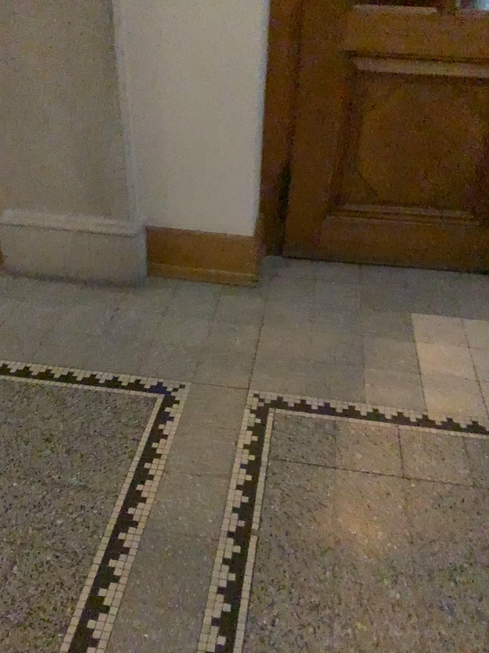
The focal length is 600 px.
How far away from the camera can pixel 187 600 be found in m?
1.44

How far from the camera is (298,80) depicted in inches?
94.5

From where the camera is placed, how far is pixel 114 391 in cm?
204

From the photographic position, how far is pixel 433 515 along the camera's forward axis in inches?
65.7

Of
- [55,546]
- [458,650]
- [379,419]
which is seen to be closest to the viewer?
[458,650]

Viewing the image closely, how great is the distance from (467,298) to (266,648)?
1.78m

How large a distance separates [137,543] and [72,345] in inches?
36.4

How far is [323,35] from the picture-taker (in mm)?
2293

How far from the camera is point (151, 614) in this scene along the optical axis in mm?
1406

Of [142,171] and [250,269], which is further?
[250,269]

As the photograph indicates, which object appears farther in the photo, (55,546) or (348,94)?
(348,94)

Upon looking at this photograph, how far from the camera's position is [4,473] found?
1.73 meters

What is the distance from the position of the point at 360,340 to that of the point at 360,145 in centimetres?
84

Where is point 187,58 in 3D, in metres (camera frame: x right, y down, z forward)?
(-0.21, -0.98, 2.17)

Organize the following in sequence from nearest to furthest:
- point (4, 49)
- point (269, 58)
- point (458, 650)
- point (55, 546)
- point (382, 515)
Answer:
1. point (458, 650)
2. point (55, 546)
3. point (382, 515)
4. point (4, 49)
5. point (269, 58)

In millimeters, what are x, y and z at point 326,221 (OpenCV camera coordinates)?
(376, -481, 2744)

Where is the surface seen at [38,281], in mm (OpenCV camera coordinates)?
(-910, -200, 2620)

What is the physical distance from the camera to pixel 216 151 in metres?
2.37

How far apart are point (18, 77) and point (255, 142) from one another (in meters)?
0.92

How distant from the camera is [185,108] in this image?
7.47ft

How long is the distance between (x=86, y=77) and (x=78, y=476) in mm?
1404

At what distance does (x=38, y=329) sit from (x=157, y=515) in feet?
3.38

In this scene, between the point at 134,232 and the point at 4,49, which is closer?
the point at 4,49
